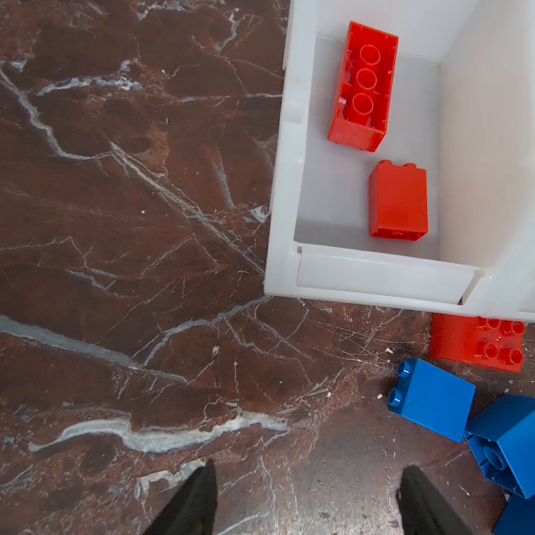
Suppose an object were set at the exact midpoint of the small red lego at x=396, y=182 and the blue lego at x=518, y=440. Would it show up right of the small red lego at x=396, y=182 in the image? yes
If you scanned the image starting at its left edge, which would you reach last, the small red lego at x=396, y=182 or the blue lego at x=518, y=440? the blue lego
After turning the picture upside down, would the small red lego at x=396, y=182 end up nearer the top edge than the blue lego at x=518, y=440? no
